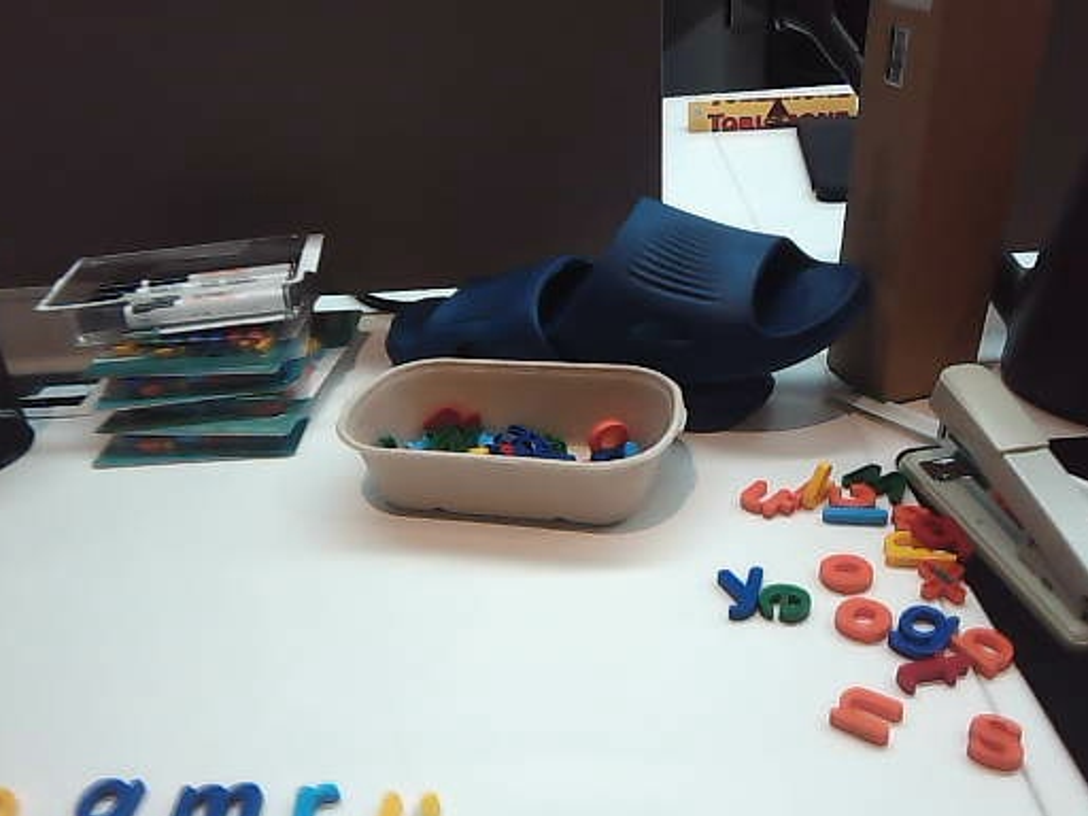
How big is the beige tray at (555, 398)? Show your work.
Actual size ~ 18.1 cm
Edges: (338, 424), (665, 449)
Size in the image = sqrt((665 - 338)**2 + (449 - 424)**2) = 328 px
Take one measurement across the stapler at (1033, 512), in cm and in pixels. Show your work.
Actual size ~ 5.2 cm
Edges: (981, 555), (1072, 482)
Size in the image = sqrt((1072 - 981)**2 + (555 - 482)**2) = 117 px
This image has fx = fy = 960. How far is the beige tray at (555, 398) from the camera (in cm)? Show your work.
Distance from the camera = focal length * actual size / size in the image = 960 * 18.1 / 328 = 53.0 cm
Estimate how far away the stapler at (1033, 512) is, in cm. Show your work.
Distance from the camera = focal length * actual size / size in the image = 960 * 5.2 / 117 = 42.7 cm
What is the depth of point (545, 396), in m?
0.580
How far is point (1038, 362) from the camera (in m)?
0.588
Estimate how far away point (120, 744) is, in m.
0.413
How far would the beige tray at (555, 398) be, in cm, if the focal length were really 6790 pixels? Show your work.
Distance from the camera = focal length * actual size / size in the image = 6790 * 18.1 / 328 = 374.7 cm
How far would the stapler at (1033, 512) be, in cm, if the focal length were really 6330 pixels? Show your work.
Distance from the camera = focal length * actual size / size in the image = 6330 * 5.2 / 117 = 281.3 cm
